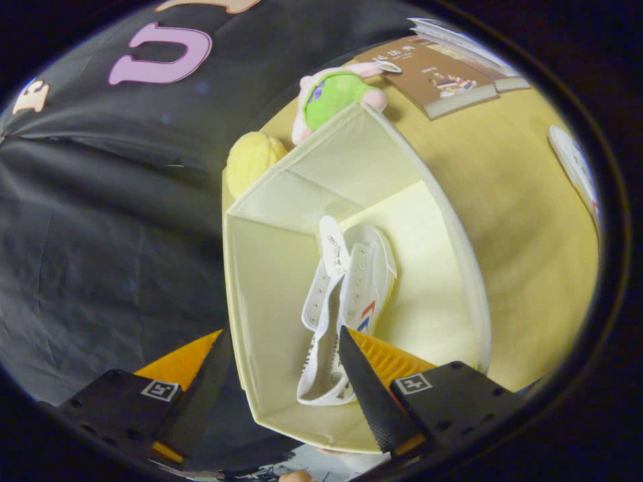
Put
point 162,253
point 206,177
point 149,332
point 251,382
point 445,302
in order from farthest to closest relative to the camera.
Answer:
1. point 206,177
2. point 162,253
3. point 149,332
4. point 445,302
5. point 251,382

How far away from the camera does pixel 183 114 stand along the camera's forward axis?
52.4 cm

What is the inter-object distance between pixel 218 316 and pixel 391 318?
1.948ft

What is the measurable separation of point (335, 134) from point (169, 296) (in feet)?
2.214

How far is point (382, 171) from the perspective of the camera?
0.209 meters

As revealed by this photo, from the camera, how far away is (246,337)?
0.617 ft

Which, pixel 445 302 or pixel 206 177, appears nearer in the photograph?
pixel 445 302

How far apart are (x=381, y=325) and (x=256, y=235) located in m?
0.205

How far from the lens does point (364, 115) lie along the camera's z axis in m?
0.133

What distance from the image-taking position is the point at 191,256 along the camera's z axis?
2.082 ft

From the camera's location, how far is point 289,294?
25.4 cm

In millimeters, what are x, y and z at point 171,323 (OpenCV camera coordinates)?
(-444, 290, 508)

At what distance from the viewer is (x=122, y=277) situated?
444 mm

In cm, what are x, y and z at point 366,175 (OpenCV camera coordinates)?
(4.8, -7.6, 21.2)

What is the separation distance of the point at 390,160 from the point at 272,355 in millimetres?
258

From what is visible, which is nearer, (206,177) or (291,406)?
(291,406)

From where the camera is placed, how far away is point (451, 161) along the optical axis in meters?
0.236
